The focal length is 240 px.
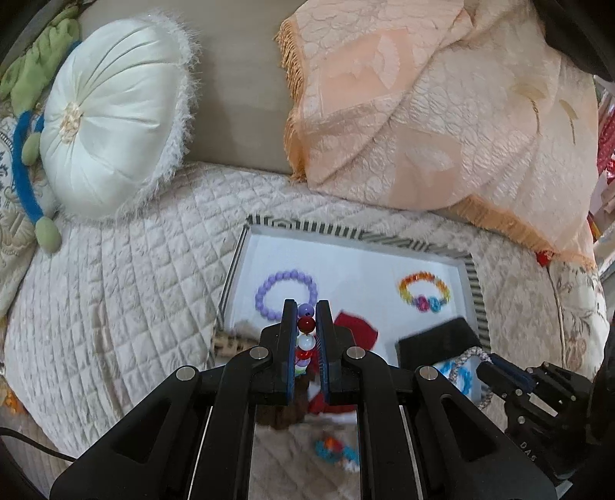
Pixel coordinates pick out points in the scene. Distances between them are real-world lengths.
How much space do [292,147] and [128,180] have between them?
9.69 inches

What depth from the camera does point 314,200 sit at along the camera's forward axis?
1.216ft

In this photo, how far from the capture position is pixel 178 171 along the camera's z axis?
1.294 ft

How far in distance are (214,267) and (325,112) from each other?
0.244m

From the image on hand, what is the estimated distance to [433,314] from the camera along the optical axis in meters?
0.276

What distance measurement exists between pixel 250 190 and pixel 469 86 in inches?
15.61

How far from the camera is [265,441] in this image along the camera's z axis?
183 mm

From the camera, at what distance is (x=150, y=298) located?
0.253 meters

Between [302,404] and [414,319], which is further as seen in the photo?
[414,319]

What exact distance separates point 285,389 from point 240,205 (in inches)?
12.66

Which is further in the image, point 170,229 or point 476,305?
point 170,229

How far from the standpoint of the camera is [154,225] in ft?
1.026

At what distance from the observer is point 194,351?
0.230m

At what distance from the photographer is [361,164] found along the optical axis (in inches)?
13.70

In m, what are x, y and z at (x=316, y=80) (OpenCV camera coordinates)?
(0.016, -0.221, 0.248)

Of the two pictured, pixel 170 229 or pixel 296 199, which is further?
pixel 296 199

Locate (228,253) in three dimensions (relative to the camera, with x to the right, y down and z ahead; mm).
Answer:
(-100, 1, 303)
